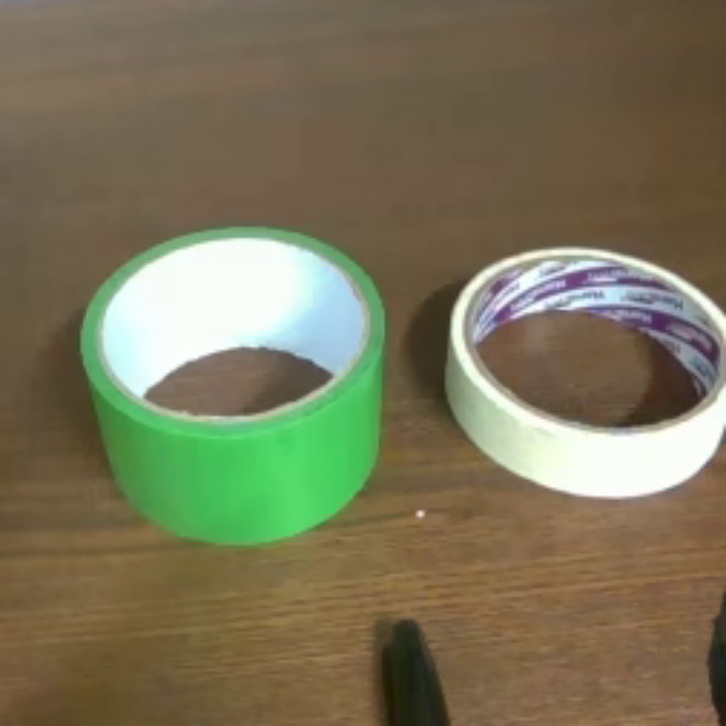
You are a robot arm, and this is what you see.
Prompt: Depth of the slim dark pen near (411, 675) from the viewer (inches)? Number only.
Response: 9.4

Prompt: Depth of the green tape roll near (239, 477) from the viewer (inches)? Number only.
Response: 10.1

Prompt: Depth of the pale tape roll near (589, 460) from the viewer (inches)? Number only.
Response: 10.7

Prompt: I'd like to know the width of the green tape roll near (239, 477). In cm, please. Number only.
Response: 8.1

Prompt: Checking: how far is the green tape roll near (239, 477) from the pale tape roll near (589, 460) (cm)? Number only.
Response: 10.4

